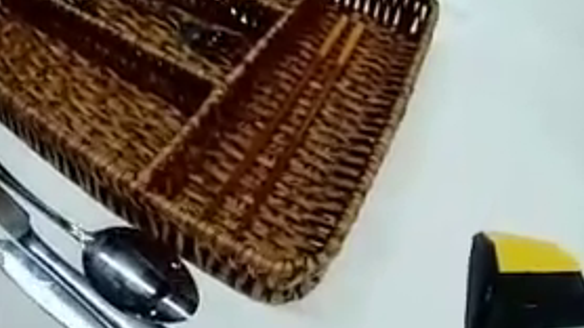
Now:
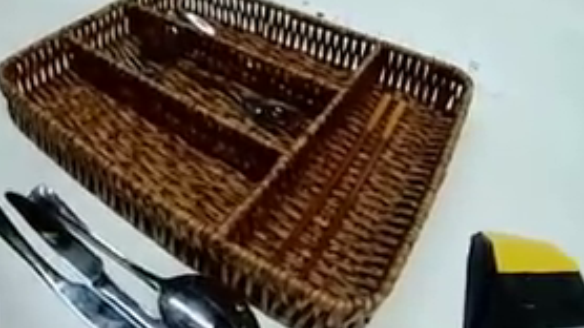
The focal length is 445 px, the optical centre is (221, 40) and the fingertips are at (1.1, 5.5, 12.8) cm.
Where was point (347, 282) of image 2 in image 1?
[295, 233]
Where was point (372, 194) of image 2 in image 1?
[325, 129]
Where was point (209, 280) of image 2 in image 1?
[138, 232]
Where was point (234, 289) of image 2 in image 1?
[165, 243]
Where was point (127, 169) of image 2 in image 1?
[53, 109]
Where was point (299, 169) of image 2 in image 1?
[240, 101]
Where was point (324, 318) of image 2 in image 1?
[263, 279]
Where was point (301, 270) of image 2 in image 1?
[242, 219]
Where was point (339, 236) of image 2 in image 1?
[286, 178]
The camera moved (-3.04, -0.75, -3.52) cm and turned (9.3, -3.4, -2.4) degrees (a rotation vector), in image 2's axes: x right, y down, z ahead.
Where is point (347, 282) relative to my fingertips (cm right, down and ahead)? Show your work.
In image 1: (295, 233)
Lens distortion: too large to triangulate
Estimated depth ≈ 24.5 cm
Right of the camera ≈ 8.0 cm
Down from the camera ≈ 15.4 cm
Offset = (right, down, depth) - fingertips = (8.0, 15.4, 24.5) - (1.1, 5.5, 12.8) = (6.9, 9.9, 11.7) cm
Between the fingers? no
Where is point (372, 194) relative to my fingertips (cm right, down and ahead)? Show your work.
In image 1: (325, 129)
Lens distortion: too large to triangulate
Estimated depth ≈ 30.4 cm
Right of the camera ≈ 11.2 cm
Down from the camera ≈ 11.5 cm
Offset = (right, down, depth) - fingertips = (11.2, 11.5, 30.4) - (1.1, 5.5, 12.8) = (10.1, 6.0, 17.6) cm
Between the fingers? no
